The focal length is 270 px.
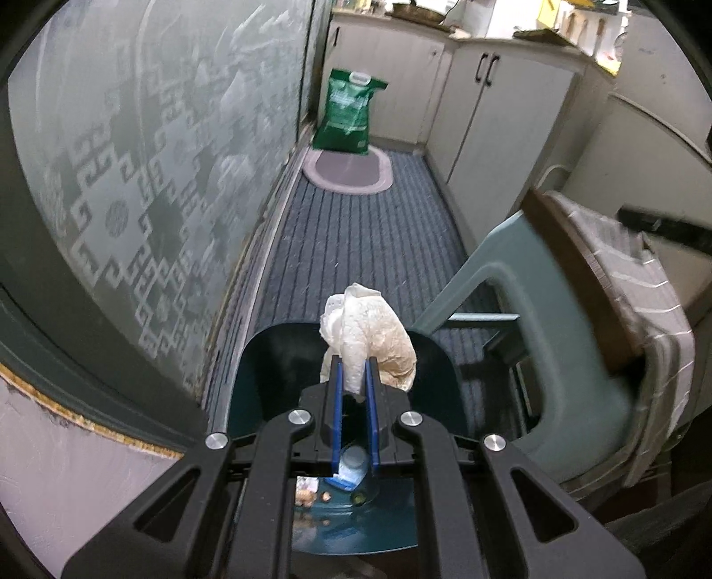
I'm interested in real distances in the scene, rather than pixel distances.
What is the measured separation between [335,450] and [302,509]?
42.9 centimetres

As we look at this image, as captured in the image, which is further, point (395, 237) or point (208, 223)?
point (395, 237)

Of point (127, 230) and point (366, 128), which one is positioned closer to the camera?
point (127, 230)

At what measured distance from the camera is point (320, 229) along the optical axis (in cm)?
80.4

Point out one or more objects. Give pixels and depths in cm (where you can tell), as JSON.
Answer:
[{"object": "cloth", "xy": [645, 285]}, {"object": "patterned glass door", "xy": [133, 179]}, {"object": "oval mat", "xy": [346, 170], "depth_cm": 106.2}, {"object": "green bag", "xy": [350, 112], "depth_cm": 104.5}, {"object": "wooden board", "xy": [587, 282], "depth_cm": 14.0}, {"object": "teal plastic stool", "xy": [556, 355], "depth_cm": 16.7}]

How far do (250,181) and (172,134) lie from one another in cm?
29.5

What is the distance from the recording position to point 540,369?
18.0 centimetres

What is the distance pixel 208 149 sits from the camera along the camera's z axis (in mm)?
272

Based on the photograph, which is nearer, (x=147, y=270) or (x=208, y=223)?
(x=147, y=270)

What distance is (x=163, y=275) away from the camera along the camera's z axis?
0.760 ft

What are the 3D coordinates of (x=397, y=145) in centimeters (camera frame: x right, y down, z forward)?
(23.5, -79.5, 129.2)

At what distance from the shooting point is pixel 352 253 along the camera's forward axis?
758 millimetres

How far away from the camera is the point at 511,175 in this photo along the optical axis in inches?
22.89

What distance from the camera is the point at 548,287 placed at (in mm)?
183

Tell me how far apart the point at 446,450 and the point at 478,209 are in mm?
856

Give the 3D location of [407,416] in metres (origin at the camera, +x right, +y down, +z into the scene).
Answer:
(0.017, 0.037, 0.077)

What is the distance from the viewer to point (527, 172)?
0.517 metres

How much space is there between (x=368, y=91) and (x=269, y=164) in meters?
0.811
